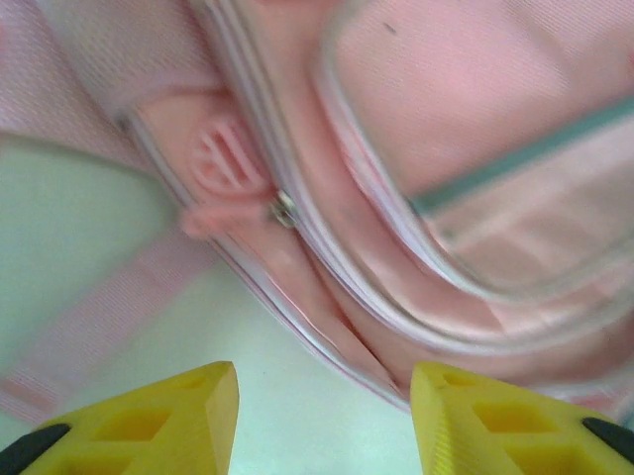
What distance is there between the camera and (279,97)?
14.8cm

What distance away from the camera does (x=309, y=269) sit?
0.157 metres

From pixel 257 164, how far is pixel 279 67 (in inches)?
1.51

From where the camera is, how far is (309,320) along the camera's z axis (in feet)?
0.503

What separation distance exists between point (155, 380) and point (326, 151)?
130mm

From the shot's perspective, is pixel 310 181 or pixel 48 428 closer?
pixel 48 428

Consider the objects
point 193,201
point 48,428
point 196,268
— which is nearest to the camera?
point 48,428

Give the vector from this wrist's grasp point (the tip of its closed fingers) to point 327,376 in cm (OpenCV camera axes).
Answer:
(0.3, 4.3, 12.0)

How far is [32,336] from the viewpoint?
160 millimetres

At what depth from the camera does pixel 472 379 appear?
79 millimetres

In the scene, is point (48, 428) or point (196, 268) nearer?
point (48, 428)

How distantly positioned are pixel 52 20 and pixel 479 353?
0.212 m

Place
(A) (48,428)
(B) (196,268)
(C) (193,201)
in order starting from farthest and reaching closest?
(B) (196,268), (C) (193,201), (A) (48,428)

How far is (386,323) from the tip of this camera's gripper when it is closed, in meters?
0.073

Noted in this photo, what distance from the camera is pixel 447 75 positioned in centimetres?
16.1

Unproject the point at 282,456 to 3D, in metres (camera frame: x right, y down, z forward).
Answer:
(-0.018, 0.115, 0.201)

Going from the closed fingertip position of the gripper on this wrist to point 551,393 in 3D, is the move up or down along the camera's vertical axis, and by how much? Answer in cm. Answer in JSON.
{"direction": "down", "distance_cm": 3.9}

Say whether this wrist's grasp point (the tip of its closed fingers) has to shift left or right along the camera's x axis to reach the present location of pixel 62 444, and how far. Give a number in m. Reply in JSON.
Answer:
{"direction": "left", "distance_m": 0.040}

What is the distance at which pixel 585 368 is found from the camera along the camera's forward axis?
0.189 m

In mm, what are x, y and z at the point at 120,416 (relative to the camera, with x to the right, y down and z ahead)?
(-36, 33, 69)

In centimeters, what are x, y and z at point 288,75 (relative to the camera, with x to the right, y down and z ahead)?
(-1.1, -6.2, 15.0)

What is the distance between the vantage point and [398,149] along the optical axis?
0.149 metres

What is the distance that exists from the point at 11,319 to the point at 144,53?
0.120 metres

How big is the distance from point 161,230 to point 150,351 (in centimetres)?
5.6

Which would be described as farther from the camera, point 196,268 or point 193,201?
point 196,268

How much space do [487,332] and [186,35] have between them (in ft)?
0.573

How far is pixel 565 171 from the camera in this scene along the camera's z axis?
16.9 cm
